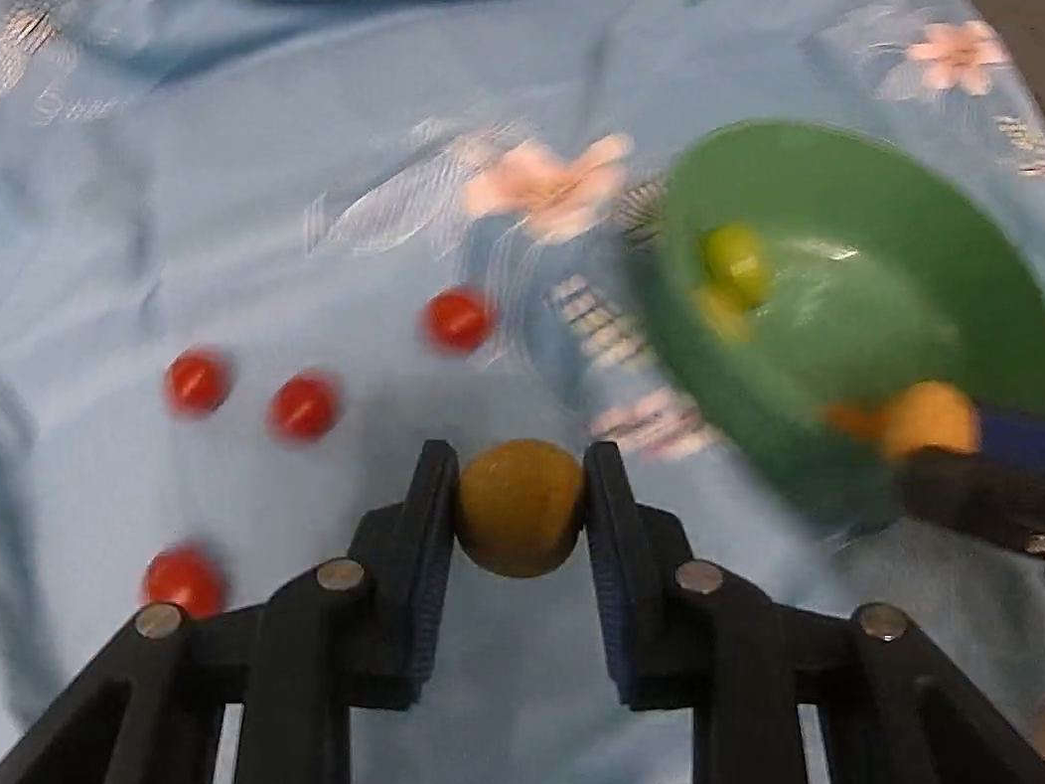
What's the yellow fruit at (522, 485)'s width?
2.1 cm

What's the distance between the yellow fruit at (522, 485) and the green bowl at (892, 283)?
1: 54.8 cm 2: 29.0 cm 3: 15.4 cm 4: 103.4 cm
2

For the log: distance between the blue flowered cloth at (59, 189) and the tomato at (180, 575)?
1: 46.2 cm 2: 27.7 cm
2

